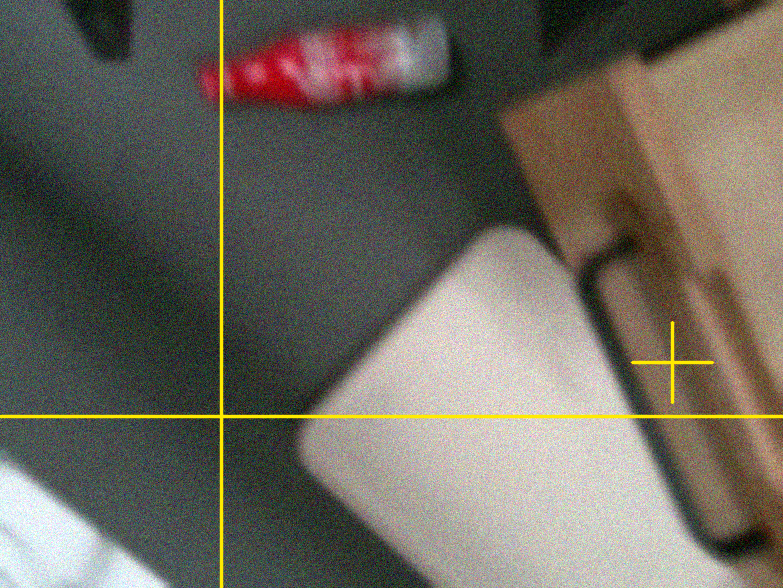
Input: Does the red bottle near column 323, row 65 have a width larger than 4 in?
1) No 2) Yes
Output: 1) No
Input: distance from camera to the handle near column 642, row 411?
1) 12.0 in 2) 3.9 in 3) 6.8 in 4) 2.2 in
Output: 1) 12.0 in
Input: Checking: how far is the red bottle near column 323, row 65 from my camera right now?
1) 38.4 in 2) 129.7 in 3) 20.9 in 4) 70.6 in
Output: 3) 20.9 in
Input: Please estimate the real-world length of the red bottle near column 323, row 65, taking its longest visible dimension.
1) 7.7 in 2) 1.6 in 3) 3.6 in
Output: 1) 7.7 in
